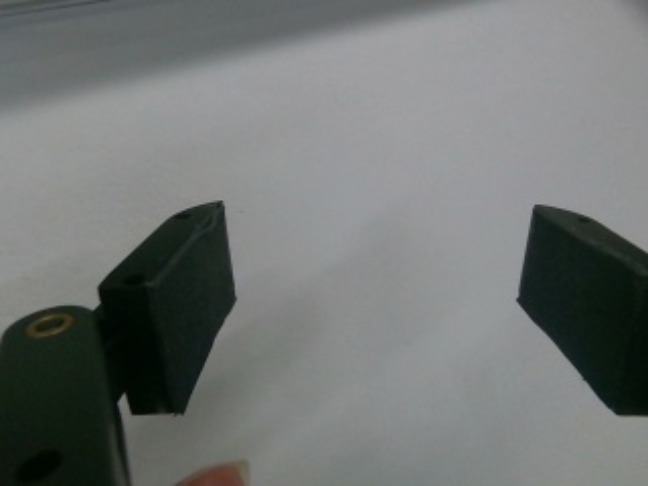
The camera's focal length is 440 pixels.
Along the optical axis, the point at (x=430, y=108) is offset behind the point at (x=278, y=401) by 7.5 cm.
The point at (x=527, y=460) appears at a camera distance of 13.5 cm.
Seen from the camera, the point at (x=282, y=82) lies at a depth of 19.2 cm.
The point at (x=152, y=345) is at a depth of 7.5 cm.
